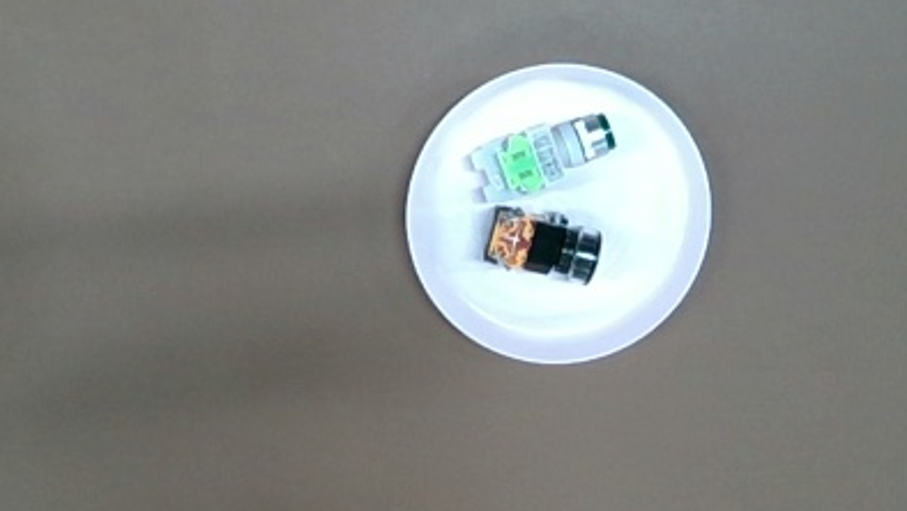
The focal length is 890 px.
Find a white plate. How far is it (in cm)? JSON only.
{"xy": [643, 194], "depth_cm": 55.4}
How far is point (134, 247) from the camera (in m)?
0.571
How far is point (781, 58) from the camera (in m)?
0.539
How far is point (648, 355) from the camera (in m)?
0.571
